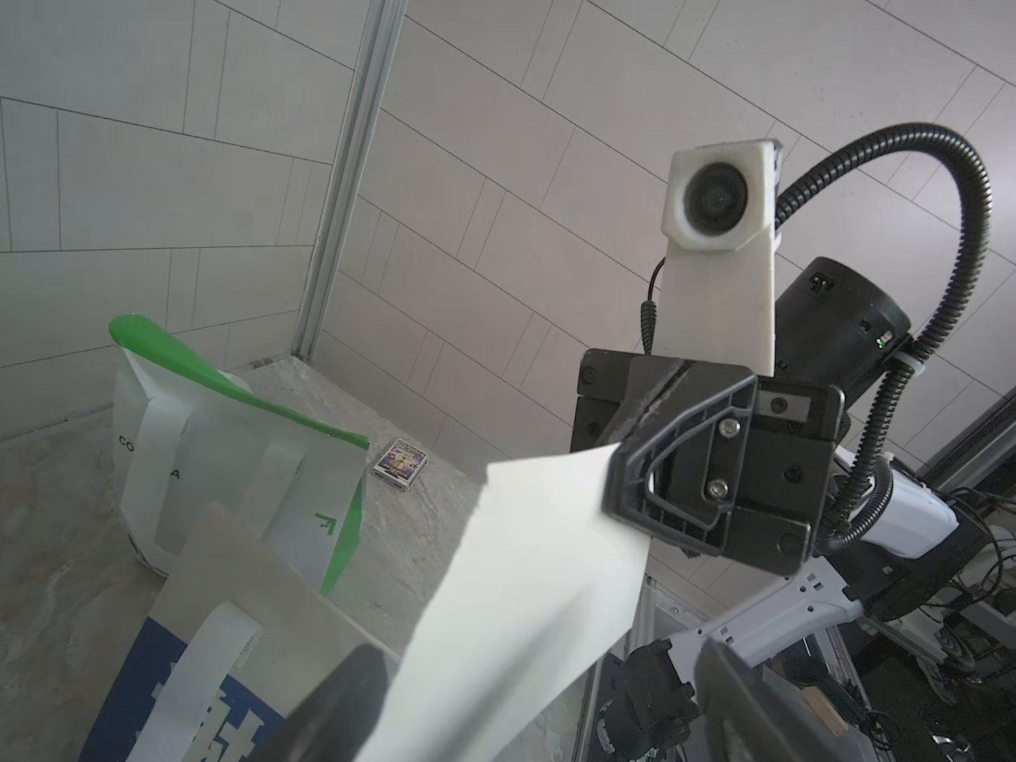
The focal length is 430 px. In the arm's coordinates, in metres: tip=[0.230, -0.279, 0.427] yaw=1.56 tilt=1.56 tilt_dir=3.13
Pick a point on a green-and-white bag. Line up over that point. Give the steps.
Green-and-white bag: at (209, 431)
Going straight down, the gripper lands at: (522, 685)
Gap right in the picture ≈ -0.197 m
Gap up in the picture ≈ 0.230 m
Picture right, in the arm's axes = (cos(yaw), sin(yaw)) = (cos(1.56), sin(1.56)) = (0.011, 1.000)
Picture up, in the arm's axes = (-sin(yaw), cos(yaw)) = (-1.000, 0.011)
Move = gap right × picture right + gap up × picture up = -0.197 × (0.011, 1.000) + 0.230 × (-1.000, 0.011) = (-0.232, -0.194) m
Target = tip + move = (0.230, -0.279) + (-0.232, -0.194) = (-0.002, -0.473) m
Length of the move = √((-0.232)² + (-0.194)²) = 0.302 m
Lined up already (within 0.02 m)? 0.302 ≥ 0.02, so no
